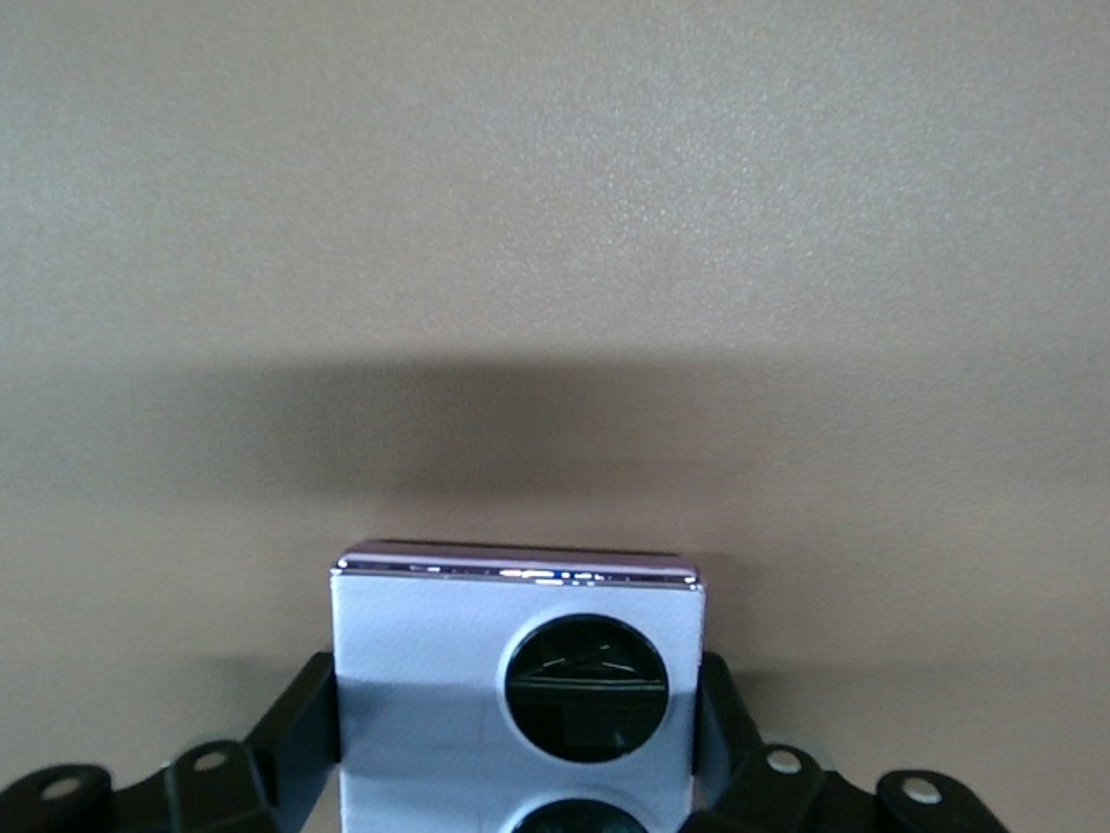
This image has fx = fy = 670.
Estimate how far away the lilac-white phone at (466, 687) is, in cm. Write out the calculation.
True size ≈ 6.9 cm
Edges: (339, 687), (696, 687)
Apparent size = 696 - 339 = 357 px
Depth = focal length × true size / apparent size = 670 × 6.9 / 357 = 12.9 cm
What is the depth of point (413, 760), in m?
0.131
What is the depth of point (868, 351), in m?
0.132
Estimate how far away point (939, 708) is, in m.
0.144
